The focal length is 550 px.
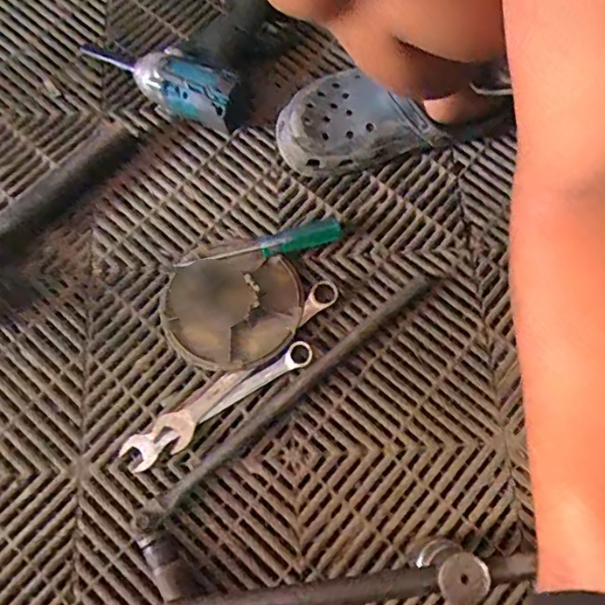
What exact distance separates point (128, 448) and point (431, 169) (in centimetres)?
43.2

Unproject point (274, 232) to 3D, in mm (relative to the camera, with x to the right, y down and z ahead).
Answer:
(-31, -77, 600)

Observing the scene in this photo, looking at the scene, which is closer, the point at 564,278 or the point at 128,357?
the point at 564,278

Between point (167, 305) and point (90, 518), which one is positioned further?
point (167, 305)

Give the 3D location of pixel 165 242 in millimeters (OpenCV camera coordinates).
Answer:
(-147, -64, 590)

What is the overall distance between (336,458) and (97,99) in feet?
1.61

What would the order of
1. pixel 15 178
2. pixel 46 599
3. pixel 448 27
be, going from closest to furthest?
pixel 448 27 < pixel 46 599 < pixel 15 178

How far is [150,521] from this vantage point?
46.6 centimetres

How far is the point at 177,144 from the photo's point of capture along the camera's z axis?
625mm

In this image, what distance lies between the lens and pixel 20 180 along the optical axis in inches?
23.66

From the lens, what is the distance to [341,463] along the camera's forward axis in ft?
1.70

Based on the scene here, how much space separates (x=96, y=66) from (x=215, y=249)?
0.29 meters

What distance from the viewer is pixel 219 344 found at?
1.784 ft

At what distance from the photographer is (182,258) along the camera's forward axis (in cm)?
58.5

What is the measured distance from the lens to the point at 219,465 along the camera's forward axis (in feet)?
1.69

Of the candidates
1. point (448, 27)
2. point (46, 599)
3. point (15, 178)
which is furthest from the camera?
point (15, 178)

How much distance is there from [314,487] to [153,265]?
280mm

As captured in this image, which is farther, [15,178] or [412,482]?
[15,178]

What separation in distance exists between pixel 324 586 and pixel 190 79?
19.45 inches

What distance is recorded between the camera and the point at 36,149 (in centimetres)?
61.2

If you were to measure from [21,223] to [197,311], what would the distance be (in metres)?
0.20

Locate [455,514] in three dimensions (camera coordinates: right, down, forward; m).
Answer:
(0.140, 0.194, 0.505)

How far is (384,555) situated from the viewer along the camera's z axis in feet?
1.61
